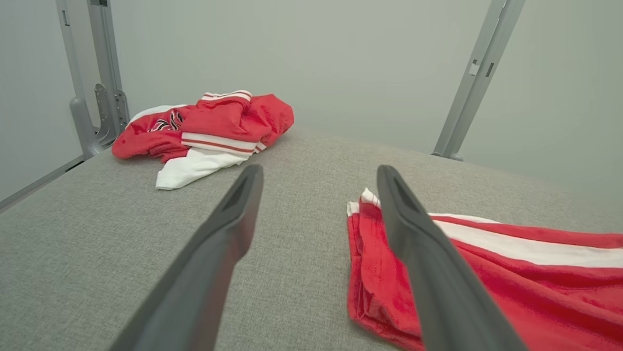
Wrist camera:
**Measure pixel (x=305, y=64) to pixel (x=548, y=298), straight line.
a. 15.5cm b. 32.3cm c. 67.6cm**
c.

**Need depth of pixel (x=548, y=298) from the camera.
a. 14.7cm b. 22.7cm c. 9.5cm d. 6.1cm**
b.

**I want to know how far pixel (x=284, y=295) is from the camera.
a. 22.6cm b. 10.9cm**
a.

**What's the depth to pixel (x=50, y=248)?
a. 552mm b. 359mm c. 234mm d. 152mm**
c.

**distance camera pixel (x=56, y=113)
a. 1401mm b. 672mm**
b.

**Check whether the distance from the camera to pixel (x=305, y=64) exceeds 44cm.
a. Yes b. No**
a.

